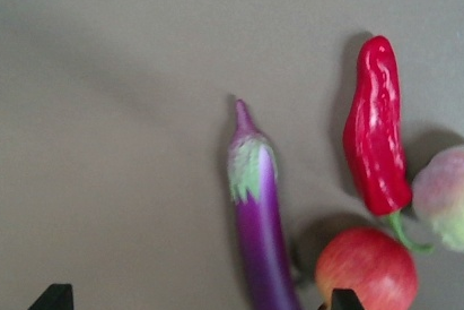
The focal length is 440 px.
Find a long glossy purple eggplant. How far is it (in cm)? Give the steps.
Pixel: (251, 164)
Endpoints: (239, 240), (281, 231)
Apparent span = √((281 − 239)² + (240 − 231)²) = 43 px
Actual span ≈ 3.5 cm
Depth = focal length × actual span ÷ apparent span = 440 × 3.5 ÷ 43 = 35.8 cm
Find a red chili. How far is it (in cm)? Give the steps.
Pixel: (370, 136)
Endpoints: (361, 50), (389, 223)
Apparent span = √((389 − 361)² + (223 − 50)²) = 175 px
Actual span ≈ 13.7 cm
Depth = focal length × actual span ÷ apparent span = 440 × 13.7 ÷ 175 = 34.4 cm
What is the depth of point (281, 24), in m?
0.331
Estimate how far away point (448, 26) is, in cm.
32.8
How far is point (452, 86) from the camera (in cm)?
34.1
